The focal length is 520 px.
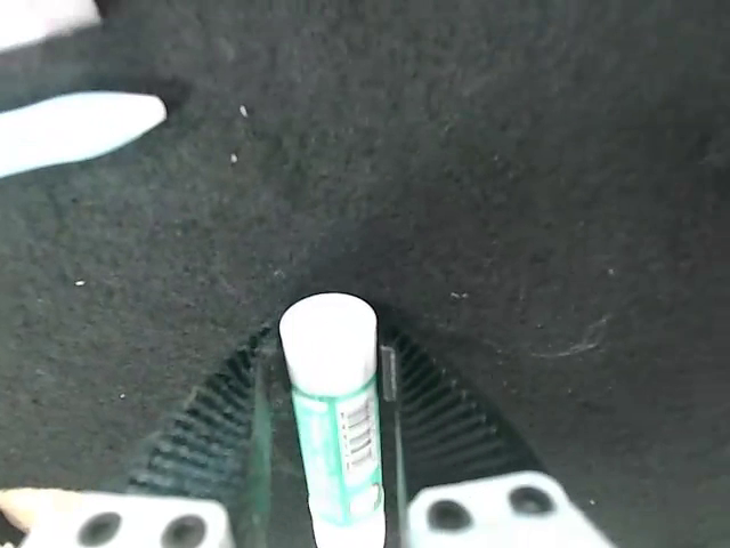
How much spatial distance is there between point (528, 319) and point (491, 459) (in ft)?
0.151

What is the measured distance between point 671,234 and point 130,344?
5.32 inches

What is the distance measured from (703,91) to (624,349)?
0.063m

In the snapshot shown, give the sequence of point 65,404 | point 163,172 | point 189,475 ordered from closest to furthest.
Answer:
point 189,475, point 163,172, point 65,404

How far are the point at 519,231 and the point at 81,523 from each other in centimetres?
9.5

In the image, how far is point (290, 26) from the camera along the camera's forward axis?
91 millimetres

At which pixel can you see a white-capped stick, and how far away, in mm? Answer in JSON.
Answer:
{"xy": [329, 400], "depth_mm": 123}

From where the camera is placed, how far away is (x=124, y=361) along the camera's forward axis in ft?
0.477

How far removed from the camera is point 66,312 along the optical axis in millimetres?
136

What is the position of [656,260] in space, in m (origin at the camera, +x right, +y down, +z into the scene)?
(0.065, -0.002, 0.113)

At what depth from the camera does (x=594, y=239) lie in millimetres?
111

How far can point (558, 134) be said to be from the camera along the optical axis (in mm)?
98

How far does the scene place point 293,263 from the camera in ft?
0.398

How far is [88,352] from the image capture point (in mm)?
144

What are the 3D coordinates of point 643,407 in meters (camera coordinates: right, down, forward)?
(0.076, 0.037, 0.138)

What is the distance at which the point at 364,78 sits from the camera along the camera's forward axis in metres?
0.095

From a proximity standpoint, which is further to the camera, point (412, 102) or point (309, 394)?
point (309, 394)
